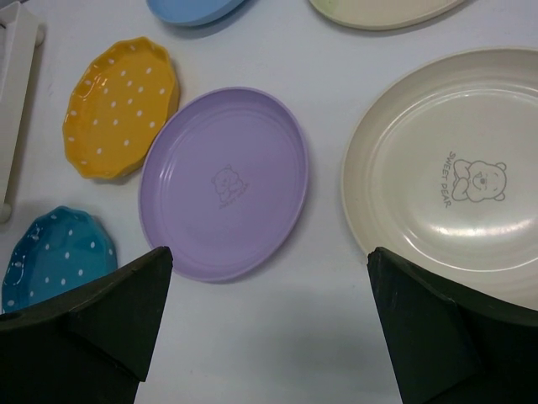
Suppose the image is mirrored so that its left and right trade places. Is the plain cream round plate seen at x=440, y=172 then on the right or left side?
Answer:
left
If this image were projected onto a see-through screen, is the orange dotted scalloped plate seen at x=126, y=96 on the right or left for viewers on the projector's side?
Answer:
left
